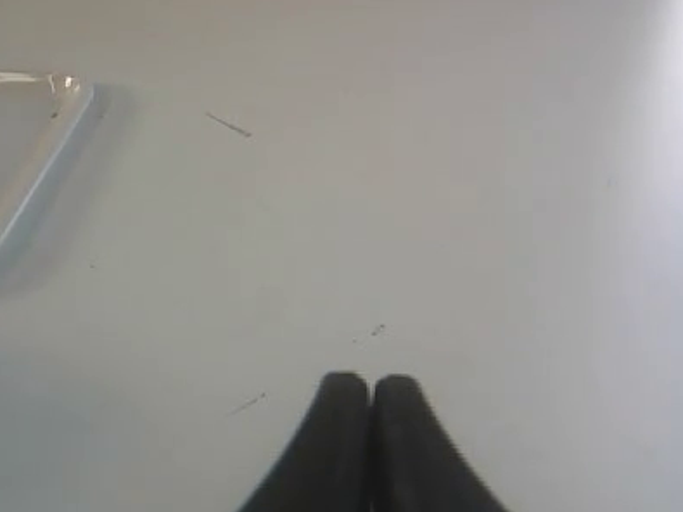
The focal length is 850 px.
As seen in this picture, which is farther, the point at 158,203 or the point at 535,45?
the point at 535,45

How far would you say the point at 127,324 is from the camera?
0.348 metres

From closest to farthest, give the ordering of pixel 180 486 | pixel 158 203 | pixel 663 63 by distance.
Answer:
pixel 180 486
pixel 158 203
pixel 663 63

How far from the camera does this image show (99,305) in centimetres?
35.8

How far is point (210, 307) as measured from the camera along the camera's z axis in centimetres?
35.5

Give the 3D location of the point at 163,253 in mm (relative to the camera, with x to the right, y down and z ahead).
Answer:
(-79, -1, 384)

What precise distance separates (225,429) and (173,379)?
0.033 meters

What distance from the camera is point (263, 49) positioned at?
21.55 inches

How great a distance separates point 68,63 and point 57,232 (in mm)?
184

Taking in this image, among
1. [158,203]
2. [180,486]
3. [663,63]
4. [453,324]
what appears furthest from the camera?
[663,63]

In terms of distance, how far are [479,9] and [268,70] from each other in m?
0.168

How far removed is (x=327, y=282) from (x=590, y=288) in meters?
0.111

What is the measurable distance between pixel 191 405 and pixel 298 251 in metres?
0.094

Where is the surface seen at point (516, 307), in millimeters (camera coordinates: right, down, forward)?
(72, 21, 351)

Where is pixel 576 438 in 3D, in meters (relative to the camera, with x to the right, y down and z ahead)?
(0.081, 0.063, 0.298)

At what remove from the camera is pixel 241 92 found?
19.74 inches

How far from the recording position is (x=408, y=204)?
1.340 ft

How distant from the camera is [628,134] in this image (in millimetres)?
456

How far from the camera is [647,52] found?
533 mm

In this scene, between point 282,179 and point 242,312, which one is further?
point 282,179

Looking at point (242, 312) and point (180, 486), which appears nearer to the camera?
point (180, 486)

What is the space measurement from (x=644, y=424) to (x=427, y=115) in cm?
23.0

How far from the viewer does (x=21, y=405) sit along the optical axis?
12.47 inches
